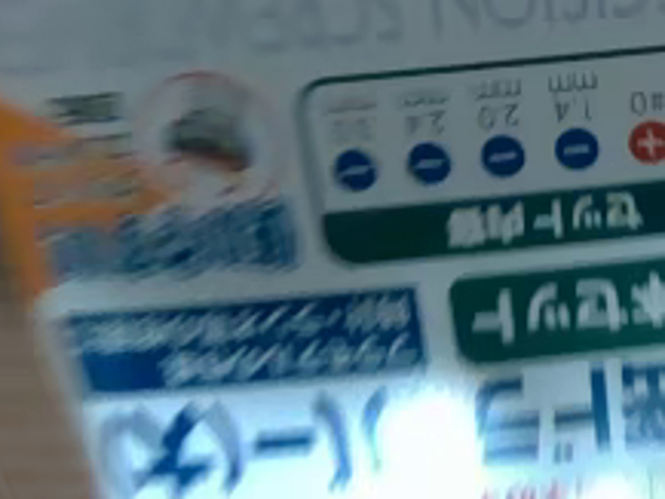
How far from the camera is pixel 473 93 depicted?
0.083 meters

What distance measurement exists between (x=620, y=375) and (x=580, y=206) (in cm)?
1.7

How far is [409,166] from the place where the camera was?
0.087 m

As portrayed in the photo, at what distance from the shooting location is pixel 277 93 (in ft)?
0.285

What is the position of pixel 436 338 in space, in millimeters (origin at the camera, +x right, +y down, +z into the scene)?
(10, 8, 92)

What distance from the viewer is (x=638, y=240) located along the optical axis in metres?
0.085

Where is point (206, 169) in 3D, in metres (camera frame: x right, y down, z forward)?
(-0.010, -0.007, 0.091)

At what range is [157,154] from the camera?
9.1 centimetres

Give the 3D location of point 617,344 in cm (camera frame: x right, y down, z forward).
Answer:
(2.6, 0.9, 8.9)

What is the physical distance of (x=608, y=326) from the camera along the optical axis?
0.089m

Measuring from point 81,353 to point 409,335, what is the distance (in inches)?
1.20

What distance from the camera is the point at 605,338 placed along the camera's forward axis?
89 mm

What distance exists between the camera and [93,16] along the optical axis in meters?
0.088

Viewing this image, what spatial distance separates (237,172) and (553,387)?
0.113 feet

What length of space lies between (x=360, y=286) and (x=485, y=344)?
0.041ft

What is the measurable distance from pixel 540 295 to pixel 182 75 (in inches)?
1.41

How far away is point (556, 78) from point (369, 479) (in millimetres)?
44

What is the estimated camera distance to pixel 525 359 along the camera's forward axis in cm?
9.2
